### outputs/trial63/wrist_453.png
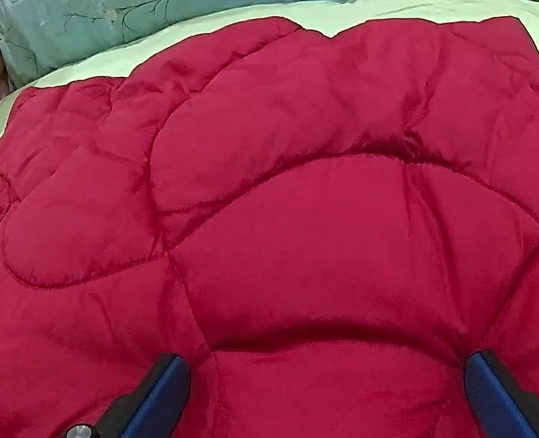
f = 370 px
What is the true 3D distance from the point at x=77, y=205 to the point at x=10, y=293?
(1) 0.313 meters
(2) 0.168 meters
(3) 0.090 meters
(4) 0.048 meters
(4) 0.048 meters

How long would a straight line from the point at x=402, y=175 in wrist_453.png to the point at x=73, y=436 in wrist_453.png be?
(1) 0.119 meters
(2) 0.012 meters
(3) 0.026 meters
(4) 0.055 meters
(1) 0.119 meters

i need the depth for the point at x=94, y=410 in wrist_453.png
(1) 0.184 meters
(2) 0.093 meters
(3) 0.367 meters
(2) 0.093 meters

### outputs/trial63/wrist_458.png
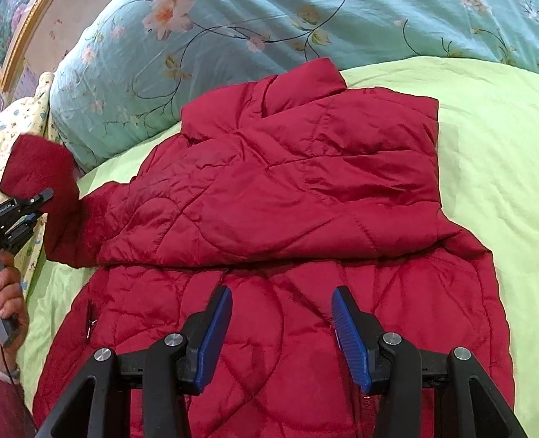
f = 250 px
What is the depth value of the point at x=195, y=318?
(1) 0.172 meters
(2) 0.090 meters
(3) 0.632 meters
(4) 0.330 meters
(2) 0.090 meters

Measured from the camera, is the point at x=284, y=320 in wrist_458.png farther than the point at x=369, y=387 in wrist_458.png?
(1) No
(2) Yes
(2) Yes

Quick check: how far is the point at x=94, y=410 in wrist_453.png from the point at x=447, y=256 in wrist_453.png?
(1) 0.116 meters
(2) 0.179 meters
(1) 0.116 meters

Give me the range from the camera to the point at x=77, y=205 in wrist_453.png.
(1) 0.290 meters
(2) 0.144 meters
(2) 0.144 meters

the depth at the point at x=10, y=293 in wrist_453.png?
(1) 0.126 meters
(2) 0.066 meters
(1) 0.126 meters

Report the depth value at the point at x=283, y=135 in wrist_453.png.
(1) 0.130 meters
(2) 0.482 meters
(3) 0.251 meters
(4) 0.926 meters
(1) 0.130 meters

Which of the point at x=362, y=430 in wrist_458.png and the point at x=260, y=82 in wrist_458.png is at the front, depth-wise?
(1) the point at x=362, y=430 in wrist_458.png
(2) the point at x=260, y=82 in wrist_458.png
(1) the point at x=362, y=430 in wrist_458.png

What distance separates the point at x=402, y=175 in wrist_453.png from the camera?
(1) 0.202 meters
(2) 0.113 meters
(2) 0.113 meters

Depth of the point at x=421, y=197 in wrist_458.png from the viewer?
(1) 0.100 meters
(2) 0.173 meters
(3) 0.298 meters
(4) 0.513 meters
(2) 0.173 meters

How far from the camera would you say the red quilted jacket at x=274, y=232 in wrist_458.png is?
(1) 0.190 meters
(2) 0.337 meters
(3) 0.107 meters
(1) 0.190 meters

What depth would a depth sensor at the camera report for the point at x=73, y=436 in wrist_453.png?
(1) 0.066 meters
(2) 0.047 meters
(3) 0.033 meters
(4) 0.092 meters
(1) 0.066 meters

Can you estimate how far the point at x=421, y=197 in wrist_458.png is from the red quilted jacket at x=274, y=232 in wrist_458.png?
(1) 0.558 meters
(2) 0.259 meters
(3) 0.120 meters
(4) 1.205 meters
(3) 0.120 meters

